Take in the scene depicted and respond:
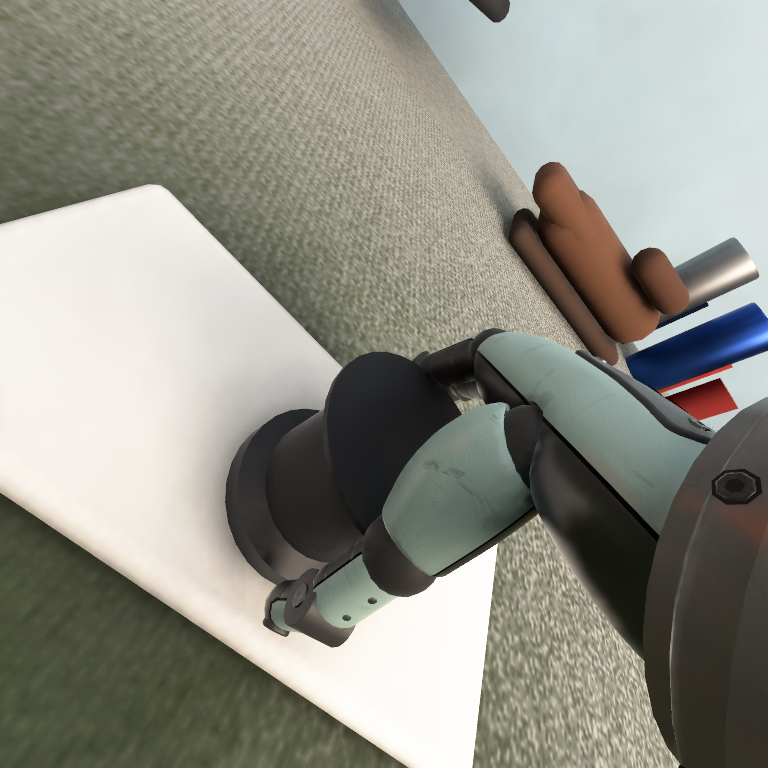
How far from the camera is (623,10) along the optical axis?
1025 mm

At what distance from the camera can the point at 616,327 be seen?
64.2 centimetres

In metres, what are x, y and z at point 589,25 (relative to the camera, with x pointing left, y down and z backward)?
(-0.555, -0.968, -1.060)

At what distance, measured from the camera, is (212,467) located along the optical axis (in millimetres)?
140

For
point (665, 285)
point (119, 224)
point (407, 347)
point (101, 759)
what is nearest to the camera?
point (101, 759)

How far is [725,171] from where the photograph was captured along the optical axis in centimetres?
114.6

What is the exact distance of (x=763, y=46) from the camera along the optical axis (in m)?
0.986

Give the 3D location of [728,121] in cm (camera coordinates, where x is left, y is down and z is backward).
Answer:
(-95.1, -72.5, -108.4)

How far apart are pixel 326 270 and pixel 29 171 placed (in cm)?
14.8

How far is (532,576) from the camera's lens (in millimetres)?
278

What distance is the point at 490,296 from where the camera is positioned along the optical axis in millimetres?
461

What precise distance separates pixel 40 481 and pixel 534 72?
1504 mm

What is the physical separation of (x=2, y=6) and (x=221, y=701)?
0.304m

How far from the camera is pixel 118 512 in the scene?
116 millimetres

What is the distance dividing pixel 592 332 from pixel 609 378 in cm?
65.7

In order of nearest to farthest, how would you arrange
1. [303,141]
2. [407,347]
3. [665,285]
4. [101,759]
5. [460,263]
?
[101,759] → [407,347] → [303,141] → [460,263] → [665,285]

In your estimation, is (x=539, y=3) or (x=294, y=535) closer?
(x=294, y=535)

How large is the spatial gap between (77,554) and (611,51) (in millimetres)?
1535

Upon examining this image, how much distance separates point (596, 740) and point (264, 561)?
27.1cm

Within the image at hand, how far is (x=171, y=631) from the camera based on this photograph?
12.6 cm

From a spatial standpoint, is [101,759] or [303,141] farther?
[303,141]

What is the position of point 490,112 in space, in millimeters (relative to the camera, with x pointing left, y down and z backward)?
(-336, -858, -1240)

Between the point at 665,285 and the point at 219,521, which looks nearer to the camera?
the point at 219,521
